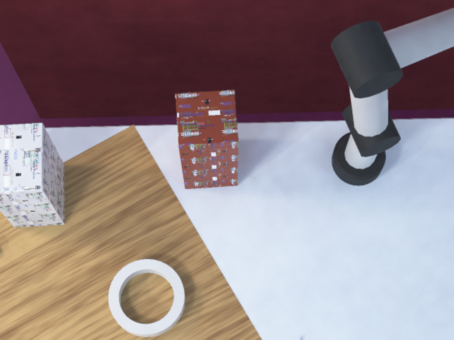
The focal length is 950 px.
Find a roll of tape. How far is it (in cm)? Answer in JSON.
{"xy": [130, 274], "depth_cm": 131.7}
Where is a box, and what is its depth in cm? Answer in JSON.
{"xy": [30, 176], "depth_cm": 120.6}
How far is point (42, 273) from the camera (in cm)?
134.2
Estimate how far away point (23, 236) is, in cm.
135.9
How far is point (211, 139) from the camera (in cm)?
120.3
